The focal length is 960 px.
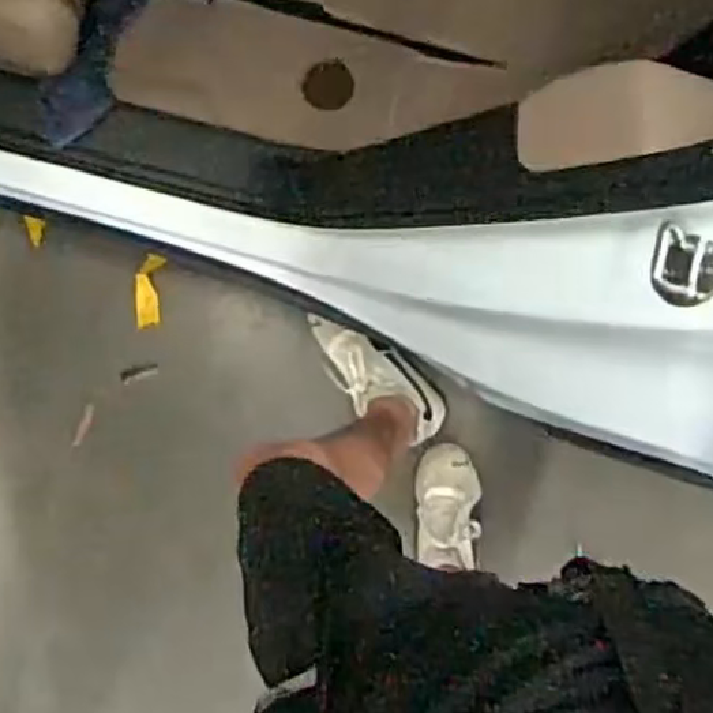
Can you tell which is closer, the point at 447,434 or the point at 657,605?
the point at 657,605

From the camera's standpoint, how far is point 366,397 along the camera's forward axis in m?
1.386

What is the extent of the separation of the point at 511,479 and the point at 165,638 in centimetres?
59.0

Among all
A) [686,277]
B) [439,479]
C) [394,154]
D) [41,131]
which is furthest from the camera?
[439,479]

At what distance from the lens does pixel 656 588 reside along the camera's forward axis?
703mm

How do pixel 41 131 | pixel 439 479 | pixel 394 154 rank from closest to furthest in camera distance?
pixel 394 154, pixel 41 131, pixel 439 479

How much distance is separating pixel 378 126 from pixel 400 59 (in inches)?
3.30

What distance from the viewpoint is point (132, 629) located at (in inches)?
58.56

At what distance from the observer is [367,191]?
3.327 ft

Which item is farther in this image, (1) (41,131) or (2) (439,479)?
(2) (439,479)

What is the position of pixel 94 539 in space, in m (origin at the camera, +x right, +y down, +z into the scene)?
(-0.409, 0.285, 1.489)

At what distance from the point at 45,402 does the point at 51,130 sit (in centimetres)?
52.2

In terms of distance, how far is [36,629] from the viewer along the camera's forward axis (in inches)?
57.38

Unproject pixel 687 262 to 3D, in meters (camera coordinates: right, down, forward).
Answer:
(0.226, -0.065, 0.670)

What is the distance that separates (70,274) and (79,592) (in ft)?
1.616

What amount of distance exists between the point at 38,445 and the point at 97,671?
35.8 centimetres

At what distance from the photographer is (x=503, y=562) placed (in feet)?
4.881

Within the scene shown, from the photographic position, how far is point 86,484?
149.0 centimetres

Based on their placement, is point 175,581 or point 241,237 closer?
point 241,237

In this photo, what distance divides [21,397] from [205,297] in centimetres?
32.6

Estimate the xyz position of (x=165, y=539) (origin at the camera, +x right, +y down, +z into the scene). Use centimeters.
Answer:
(-30.1, 28.8, 150.9)

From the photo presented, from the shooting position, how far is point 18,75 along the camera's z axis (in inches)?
41.17

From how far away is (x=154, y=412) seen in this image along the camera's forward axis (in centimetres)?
149.9
